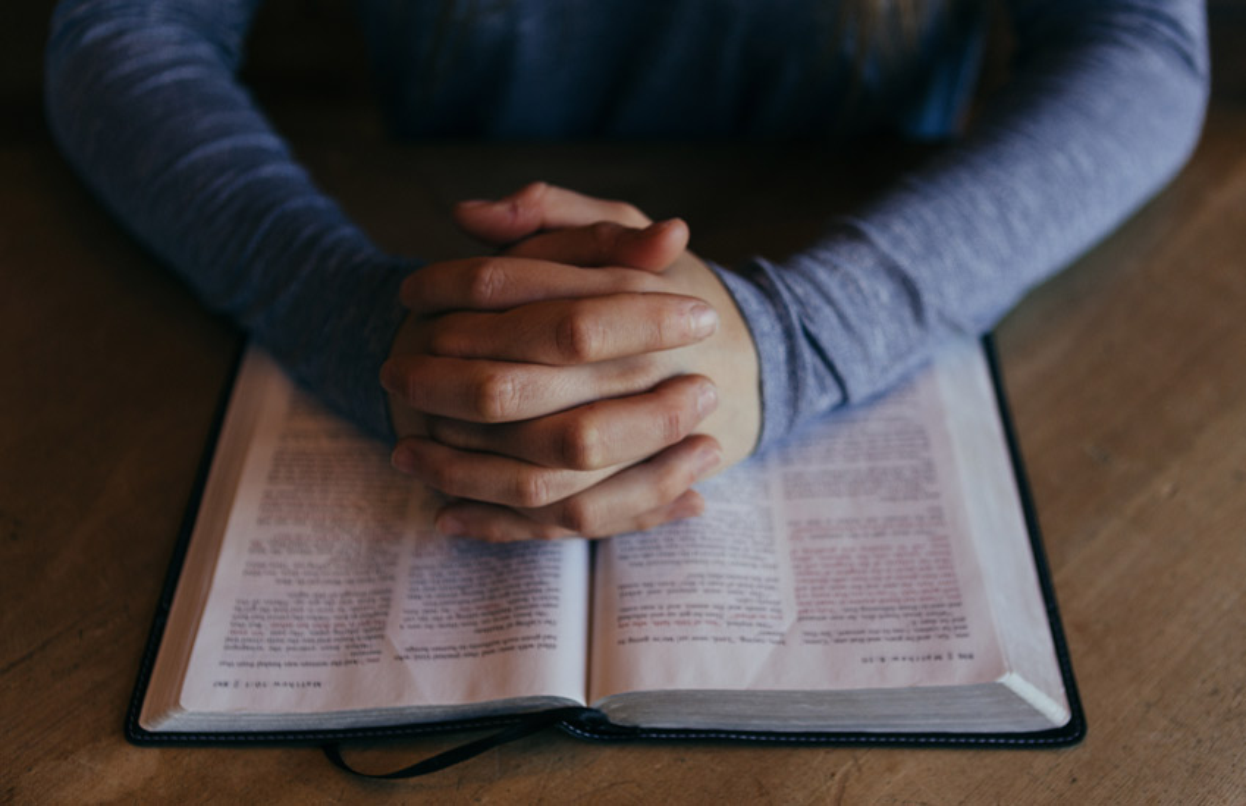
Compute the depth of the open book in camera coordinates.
about 401 millimetres
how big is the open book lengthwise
about 273 millimetres
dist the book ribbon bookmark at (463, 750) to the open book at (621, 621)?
about 61 millimetres
